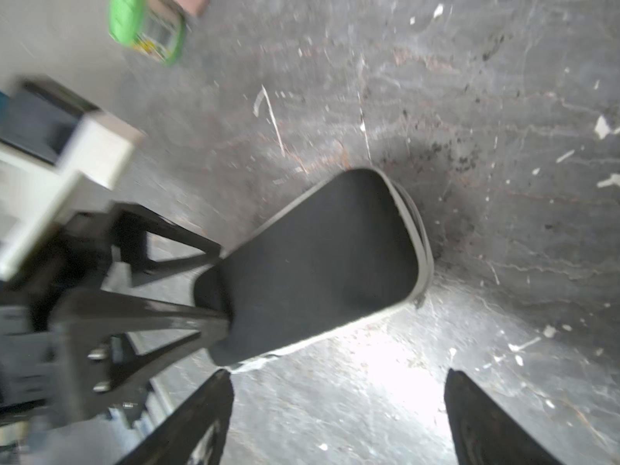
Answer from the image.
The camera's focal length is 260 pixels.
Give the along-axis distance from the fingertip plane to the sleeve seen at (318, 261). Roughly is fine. Approx. 6cm.
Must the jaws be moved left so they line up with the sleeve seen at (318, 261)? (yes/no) yes
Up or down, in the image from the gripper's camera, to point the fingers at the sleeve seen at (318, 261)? Up, toward the sleeve seen at (318, 261).
